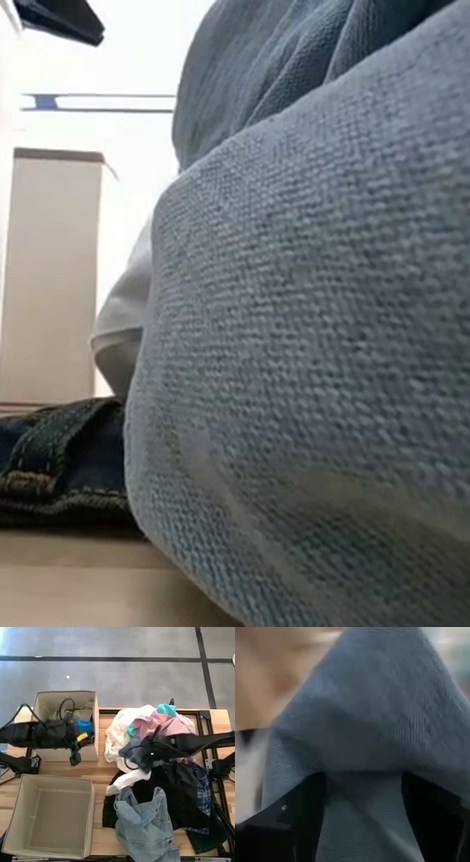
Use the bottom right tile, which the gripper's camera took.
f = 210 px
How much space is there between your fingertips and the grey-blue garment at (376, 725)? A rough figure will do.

3 centimeters

